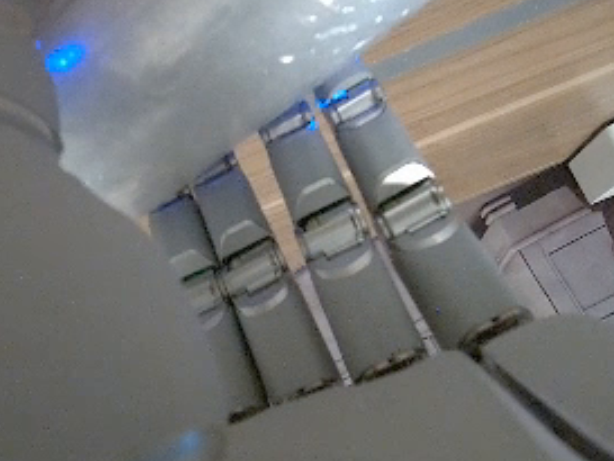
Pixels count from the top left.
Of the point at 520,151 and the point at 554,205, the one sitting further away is the point at 554,205.
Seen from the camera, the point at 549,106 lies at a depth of 15.1 in.
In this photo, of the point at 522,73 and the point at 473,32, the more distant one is the point at 522,73.
